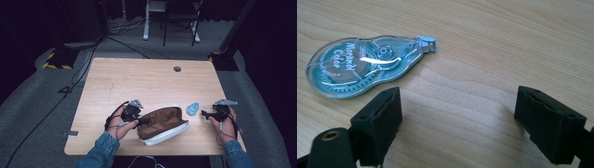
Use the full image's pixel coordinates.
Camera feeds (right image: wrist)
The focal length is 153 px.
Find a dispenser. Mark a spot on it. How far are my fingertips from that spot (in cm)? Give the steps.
Where the fingertips would meet: at (457, 92), depth ≈ 11.2 cm
Dispenser: at (363, 64), depth ≈ 11.0 cm
Forward = object depth - fingertip depth = 11.0 - 11.2 = -0.2 cm
Right of the fingertips ≈ -6.8 cm
Down from the fingertips ≈ -2.0 cm
Straight-line distance = √(forward² + right² + down²) = √((-0.2)² + (-6.8)² + (-2.0)²) = 7.1 cm
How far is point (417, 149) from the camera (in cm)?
9.4
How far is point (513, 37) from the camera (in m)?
0.140
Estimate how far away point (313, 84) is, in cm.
10.3
